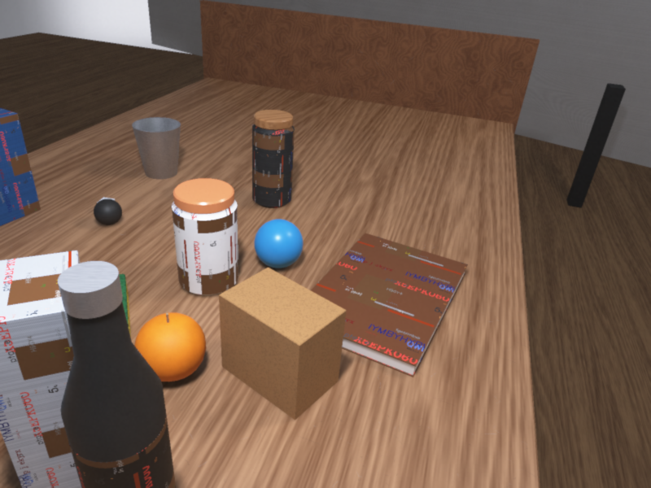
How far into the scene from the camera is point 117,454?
306 millimetres

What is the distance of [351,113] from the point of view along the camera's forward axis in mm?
1359

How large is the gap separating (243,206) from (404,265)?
11.95 inches

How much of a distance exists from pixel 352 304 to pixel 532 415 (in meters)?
0.23

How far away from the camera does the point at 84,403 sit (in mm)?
292

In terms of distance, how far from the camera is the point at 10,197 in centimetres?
74.6

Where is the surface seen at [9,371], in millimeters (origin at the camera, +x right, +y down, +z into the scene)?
(-200, 80, 321)

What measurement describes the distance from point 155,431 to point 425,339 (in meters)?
0.34

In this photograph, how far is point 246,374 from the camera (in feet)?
1.67

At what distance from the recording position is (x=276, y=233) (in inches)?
26.19

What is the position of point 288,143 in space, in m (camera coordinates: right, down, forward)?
(-0.059, -0.159, 0.805)

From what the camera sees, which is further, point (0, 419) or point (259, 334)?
point (259, 334)

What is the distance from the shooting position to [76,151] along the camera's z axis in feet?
3.29

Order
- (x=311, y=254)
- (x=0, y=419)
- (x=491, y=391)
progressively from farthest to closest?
(x=311, y=254) > (x=491, y=391) > (x=0, y=419)

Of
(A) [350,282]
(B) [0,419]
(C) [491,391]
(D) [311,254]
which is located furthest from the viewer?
(D) [311,254]

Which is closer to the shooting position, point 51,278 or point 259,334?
point 51,278

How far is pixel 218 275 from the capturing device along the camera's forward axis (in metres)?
0.62

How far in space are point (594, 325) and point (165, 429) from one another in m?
1.88

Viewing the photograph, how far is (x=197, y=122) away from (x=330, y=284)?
721 millimetres

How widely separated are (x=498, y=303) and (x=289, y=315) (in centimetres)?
33.0

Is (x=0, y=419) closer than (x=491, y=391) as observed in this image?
Yes

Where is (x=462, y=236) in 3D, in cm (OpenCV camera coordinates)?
(22.1, -1.2, 82.1)

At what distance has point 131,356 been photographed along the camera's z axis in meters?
0.30
